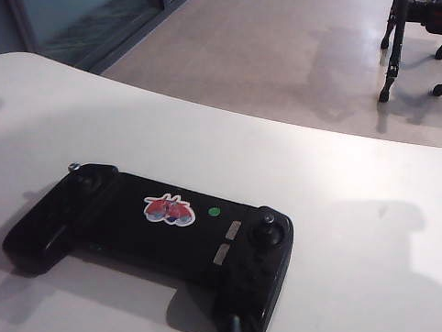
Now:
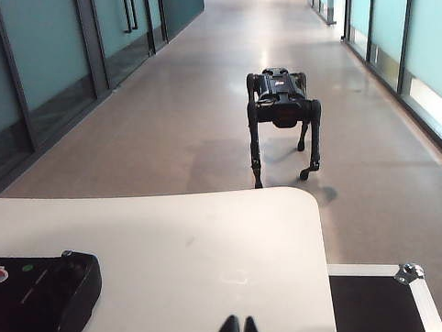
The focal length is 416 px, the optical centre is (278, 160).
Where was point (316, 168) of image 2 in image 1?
out of view
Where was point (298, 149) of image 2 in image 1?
[436, 56]
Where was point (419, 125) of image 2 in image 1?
out of view
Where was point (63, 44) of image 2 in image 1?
out of view
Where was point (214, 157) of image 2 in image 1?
[339, 48]
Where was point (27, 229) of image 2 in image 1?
[201, 146]
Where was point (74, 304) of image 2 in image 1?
[274, 283]
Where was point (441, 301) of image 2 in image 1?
out of view
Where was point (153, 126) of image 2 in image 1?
out of view
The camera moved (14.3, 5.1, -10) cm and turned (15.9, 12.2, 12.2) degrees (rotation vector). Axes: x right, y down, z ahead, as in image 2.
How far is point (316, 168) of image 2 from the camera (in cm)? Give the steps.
Match in image 1: out of view, so can't triangulate
Depth ~ 182.0 cm
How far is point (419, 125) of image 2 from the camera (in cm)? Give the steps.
Match in image 1: out of view, so can't triangulate
Depth ~ 269.3 cm
